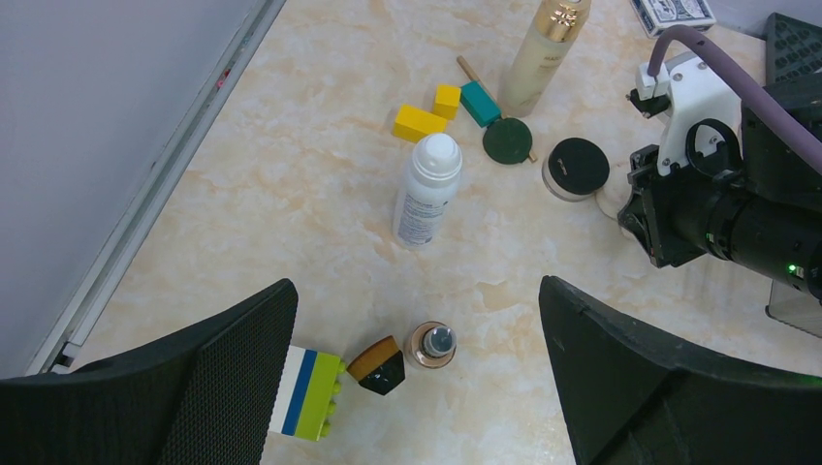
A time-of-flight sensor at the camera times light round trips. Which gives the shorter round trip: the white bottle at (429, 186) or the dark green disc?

The white bottle

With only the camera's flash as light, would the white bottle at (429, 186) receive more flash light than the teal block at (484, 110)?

Yes

